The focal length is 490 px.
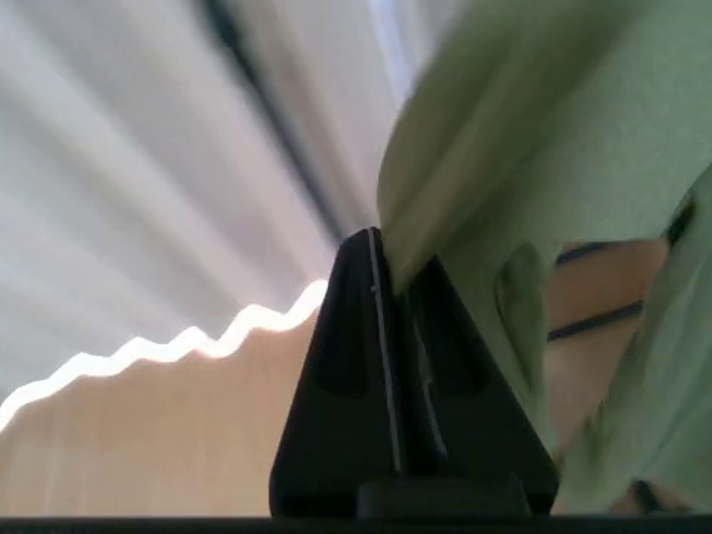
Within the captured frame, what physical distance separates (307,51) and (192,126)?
0.735 ft

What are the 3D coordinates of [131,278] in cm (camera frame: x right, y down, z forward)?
(-49.5, 2.4, 107.0)

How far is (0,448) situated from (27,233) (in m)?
0.934

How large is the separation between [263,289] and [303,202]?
33.3 centimetres

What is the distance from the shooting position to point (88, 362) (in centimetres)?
136.9

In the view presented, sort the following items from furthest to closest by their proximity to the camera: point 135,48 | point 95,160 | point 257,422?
point 257,422
point 95,160
point 135,48

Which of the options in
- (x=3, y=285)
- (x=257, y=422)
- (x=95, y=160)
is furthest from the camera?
(x=257, y=422)

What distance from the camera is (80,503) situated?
1258mm

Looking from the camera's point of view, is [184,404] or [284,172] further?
[184,404]

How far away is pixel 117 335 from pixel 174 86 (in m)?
0.787

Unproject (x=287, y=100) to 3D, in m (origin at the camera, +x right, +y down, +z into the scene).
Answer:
(-0.113, -0.273, 0.800)

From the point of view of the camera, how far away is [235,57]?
0.479 meters

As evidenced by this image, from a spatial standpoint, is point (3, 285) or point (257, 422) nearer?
point (3, 285)

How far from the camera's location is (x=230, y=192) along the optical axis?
0.928 meters

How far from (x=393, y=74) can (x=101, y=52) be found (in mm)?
405

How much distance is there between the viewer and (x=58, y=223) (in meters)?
0.890

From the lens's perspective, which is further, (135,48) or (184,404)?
(184,404)

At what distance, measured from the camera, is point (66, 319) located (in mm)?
1158

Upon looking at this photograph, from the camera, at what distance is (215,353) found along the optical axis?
135.4 cm

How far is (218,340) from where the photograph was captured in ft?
4.480

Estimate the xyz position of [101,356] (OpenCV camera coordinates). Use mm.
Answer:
(-713, 252, 1357)

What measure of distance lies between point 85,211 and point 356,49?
0.568 metres

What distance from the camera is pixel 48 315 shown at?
1131 millimetres
